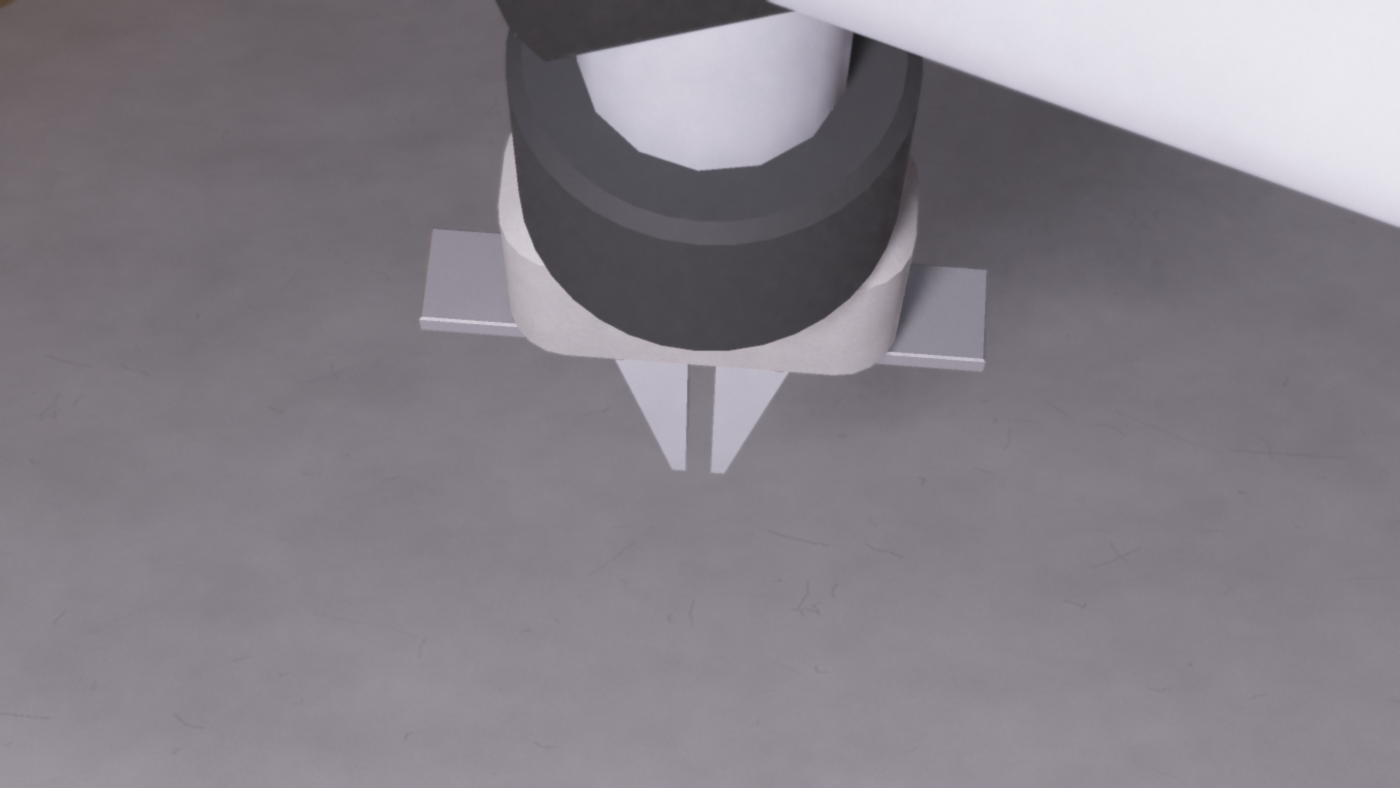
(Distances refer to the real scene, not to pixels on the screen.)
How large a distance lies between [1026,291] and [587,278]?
1.815 ft

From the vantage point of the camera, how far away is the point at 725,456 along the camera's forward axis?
2.055 ft

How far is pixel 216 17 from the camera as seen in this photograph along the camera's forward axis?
131.7 centimetres

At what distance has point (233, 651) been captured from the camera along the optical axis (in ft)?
2.672

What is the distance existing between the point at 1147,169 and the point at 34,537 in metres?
0.497

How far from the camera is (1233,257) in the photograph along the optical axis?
1032 millimetres

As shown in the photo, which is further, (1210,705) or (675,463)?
(1210,705)

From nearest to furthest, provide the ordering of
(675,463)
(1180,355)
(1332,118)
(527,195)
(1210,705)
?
1. (1332,118)
2. (527,195)
3. (675,463)
4. (1210,705)
5. (1180,355)

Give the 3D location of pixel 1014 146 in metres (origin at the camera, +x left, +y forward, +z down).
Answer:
(-0.137, 1.136, -0.108)

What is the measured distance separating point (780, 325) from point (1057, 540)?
386 mm

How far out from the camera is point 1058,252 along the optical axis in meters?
1.042

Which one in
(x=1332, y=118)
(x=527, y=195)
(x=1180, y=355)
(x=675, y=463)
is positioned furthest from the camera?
(x=1180, y=355)

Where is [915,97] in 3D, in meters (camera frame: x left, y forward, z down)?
(-0.038, 0.460, -0.052)

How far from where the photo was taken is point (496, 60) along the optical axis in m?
1.250

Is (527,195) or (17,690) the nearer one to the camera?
(527,195)

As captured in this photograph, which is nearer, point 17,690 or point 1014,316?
point 17,690

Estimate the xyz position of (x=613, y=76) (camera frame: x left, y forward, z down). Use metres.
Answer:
(0.015, 0.437, -0.053)

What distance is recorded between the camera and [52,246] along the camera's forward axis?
1083mm

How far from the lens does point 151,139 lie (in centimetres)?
118.0

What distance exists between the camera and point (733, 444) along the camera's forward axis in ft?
2.030

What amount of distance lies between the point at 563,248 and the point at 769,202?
47 mm

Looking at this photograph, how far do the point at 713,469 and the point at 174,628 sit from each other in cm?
26.3

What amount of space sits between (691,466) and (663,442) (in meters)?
0.283
